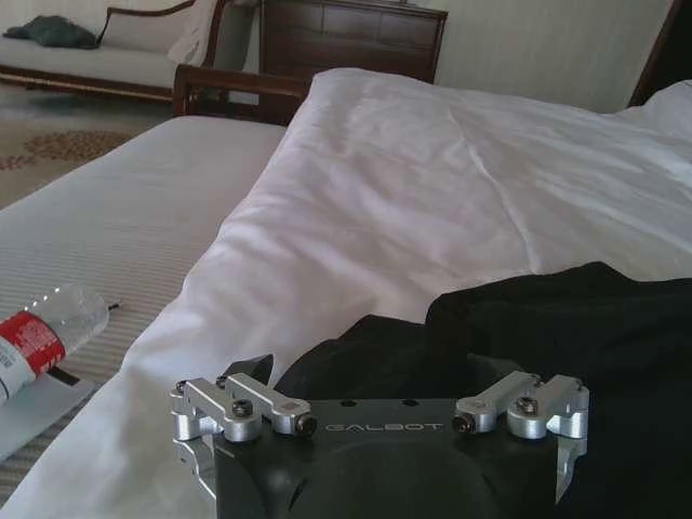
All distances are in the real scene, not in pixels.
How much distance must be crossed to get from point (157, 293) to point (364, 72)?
1090mm

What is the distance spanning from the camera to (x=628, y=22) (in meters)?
2.952

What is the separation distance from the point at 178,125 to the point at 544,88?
114.24 inches

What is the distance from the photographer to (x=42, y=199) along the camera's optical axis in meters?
0.773

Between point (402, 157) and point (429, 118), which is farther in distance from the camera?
point (429, 118)

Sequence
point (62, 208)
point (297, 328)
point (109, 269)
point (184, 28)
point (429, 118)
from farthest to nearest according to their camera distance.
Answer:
point (184, 28), point (429, 118), point (62, 208), point (109, 269), point (297, 328)

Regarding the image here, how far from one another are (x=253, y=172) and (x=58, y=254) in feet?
1.587

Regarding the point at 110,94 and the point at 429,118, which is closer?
the point at 429,118

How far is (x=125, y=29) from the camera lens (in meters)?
2.988

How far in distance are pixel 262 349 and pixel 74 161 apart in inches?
91.48

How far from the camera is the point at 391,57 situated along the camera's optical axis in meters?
2.722

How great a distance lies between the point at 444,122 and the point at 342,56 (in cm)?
219.2

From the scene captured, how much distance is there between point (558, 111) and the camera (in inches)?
47.29

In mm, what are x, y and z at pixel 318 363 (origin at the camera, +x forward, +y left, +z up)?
(231, 16, -53)

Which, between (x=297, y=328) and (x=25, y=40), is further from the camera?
(x=25, y=40)

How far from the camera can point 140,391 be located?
225 mm

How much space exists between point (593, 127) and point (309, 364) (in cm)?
112.5

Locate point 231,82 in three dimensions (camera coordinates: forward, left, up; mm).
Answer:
(1414, 388, 610)

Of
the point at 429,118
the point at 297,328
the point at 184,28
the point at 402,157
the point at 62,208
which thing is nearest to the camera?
the point at 297,328

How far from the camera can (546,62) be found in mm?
3104

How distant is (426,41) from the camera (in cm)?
266.4

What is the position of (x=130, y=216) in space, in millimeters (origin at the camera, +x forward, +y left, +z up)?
(744, 382, 86)

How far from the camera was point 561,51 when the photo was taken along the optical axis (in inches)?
120.60
